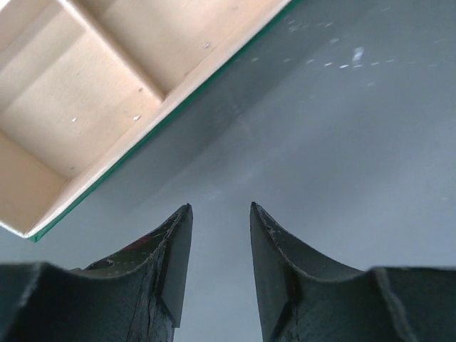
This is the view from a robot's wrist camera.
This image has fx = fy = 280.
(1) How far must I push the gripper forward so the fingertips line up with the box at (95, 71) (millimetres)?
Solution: 65
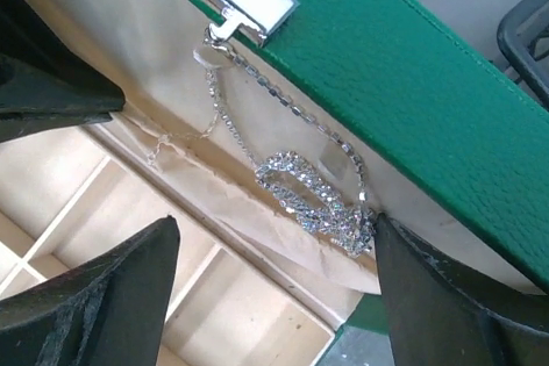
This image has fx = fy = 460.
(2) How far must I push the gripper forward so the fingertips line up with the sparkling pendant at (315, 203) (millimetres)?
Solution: 10
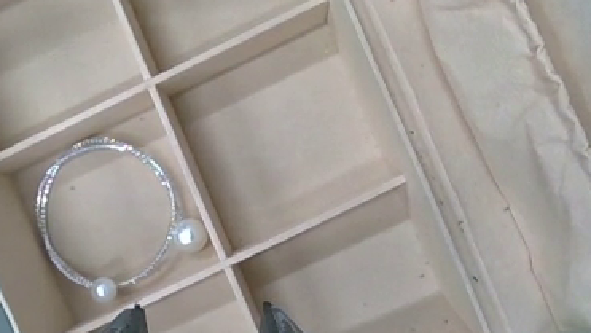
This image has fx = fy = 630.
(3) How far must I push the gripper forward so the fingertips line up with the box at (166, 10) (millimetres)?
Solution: 180
